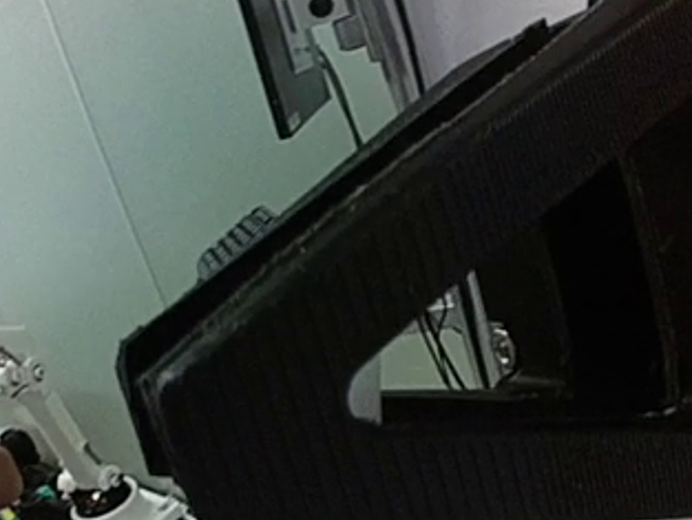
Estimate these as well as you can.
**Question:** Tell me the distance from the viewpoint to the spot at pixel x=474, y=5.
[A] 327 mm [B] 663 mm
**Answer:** B

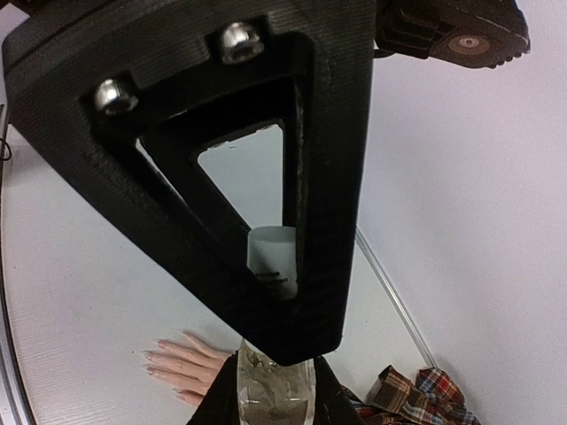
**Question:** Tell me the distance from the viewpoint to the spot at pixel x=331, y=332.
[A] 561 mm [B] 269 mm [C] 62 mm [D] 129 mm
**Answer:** C

